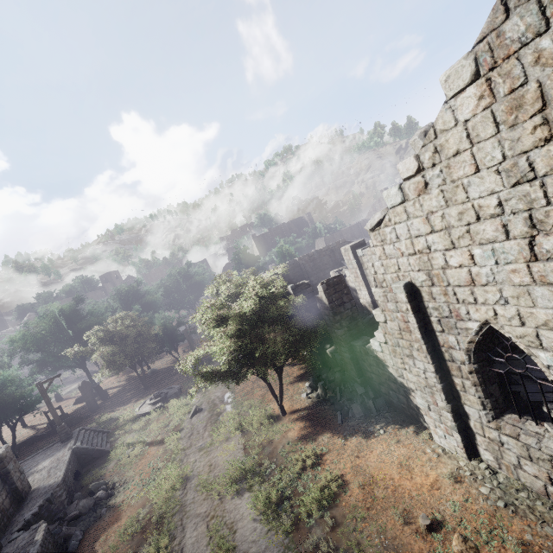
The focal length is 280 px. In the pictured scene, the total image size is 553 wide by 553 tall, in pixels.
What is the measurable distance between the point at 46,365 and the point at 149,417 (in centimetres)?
2245

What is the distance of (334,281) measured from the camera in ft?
43.6

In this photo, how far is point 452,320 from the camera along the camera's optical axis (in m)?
7.32

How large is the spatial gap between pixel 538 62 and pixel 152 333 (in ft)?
107

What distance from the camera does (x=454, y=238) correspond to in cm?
627

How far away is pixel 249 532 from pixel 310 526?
216 centimetres

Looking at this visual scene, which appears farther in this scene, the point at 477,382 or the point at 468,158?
the point at 477,382

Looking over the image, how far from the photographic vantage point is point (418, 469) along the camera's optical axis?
8.95m

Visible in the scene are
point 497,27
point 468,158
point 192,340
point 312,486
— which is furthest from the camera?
point 192,340

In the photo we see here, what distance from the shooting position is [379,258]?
8.89 meters

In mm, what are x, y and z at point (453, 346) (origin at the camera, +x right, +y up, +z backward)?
(4893, -1926, -7656)

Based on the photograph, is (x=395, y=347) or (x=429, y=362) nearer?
(x=429, y=362)

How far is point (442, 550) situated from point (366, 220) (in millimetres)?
57886

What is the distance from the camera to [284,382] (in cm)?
1900

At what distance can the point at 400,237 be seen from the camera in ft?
25.3

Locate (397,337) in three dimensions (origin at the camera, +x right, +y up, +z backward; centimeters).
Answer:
(402, -203, -923)

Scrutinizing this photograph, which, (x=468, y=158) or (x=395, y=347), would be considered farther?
(x=395, y=347)

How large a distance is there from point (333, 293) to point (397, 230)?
234 inches

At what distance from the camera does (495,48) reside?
4.29 metres

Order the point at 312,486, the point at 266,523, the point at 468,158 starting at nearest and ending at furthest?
the point at 468,158 < the point at 266,523 < the point at 312,486

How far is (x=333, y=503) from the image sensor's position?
29.7 feet

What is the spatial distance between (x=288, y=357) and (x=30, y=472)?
18.9 m

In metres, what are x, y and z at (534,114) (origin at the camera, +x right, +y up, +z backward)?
(3.94, 2.47, -4.22)
